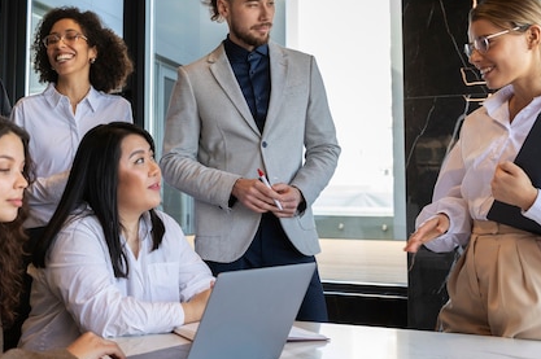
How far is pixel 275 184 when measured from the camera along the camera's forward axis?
2036mm

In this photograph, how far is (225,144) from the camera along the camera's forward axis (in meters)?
2.22

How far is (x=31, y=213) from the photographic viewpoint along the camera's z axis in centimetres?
213

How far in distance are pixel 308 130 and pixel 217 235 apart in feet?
1.59

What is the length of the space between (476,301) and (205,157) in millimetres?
986

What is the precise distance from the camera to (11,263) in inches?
59.8

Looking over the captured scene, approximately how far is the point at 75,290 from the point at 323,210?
2.34m

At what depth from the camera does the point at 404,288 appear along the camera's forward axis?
11.6 ft

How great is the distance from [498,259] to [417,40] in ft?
5.88

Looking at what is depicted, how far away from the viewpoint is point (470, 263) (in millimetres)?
1714

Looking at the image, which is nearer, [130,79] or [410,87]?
[410,87]

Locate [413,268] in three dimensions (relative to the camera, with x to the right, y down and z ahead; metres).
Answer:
(0.65, 0.41, 3.18)

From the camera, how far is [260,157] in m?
2.18

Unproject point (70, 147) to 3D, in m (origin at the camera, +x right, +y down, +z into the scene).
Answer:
(-0.68, -0.11, 2.28)

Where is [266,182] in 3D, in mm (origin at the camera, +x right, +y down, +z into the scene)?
(-12, 8, 2038)

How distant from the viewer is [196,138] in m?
2.25

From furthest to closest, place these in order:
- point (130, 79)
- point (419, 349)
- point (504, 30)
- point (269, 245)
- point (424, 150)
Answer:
point (130, 79) > point (424, 150) > point (269, 245) > point (504, 30) > point (419, 349)

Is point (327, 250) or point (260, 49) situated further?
point (327, 250)

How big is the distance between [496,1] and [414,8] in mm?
1466

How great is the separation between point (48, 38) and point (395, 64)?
5.98ft

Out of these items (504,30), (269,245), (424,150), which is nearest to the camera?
(504,30)

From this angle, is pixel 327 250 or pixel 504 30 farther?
pixel 327 250

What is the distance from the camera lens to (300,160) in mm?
2266
